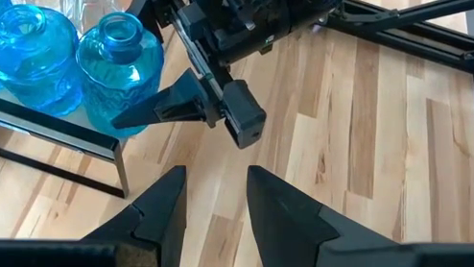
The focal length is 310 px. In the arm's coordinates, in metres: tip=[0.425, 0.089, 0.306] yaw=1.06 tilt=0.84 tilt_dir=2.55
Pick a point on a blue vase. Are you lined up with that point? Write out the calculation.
Blue vase: at (119, 57)
Going straight down, the gripper lands at: (178, 258)
Gap right in the image: about -0.055 m
Gap up in the image: about 0.104 m
Image right, in the arm's axes = (cos(yaw), sin(yaw)) = (cos(1.06), sin(1.06)) = (0.489, 0.872)
Image up, in the arm's axes = (-sin(yaw), cos(yaw)) = (-0.872, 0.489)
Move = gap right * image right + gap up * image up = -0.055 * (0.489, 0.872) + 0.104 * (-0.872, 0.489) = (-0.118, 0.003) m
Target = tip + move = (0.425, 0.089) + (-0.118, 0.003) = (0.307, 0.092) m
Distance to move = sqrt((-0.118)^2 + 0.003^2) = 0.118 m
Lined up (within 0.02 m)? 0.118 >= 0.02, so no
